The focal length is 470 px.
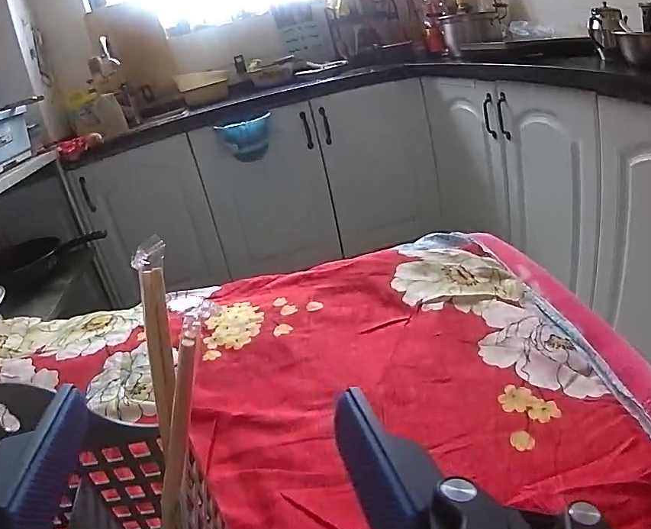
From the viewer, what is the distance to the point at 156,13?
5.686ft

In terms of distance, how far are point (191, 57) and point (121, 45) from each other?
0.31 meters

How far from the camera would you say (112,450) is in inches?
8.02

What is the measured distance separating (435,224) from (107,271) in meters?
1.23

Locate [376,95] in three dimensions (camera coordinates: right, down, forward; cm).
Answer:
(19.5, -57.3, 153.3)

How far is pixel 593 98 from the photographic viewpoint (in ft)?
2.68

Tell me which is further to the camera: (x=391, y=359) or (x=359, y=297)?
(x=359, y=297)

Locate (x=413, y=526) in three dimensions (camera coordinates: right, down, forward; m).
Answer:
(0.018, 0.046, 0.074)

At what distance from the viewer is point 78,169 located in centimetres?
137.1

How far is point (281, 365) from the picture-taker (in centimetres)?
41.8

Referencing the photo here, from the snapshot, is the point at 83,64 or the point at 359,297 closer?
the point at 359,297

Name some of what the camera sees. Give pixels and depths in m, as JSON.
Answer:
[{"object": "red flowered tablecloth", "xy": [406, 388], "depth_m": 0.366}]

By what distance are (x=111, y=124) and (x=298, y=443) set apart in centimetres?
165.0

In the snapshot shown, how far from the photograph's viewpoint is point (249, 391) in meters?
0.39

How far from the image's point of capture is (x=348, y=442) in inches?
4.24

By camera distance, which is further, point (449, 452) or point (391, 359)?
point (391, 359)

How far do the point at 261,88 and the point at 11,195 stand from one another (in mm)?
1021

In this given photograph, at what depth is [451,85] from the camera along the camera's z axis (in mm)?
1391
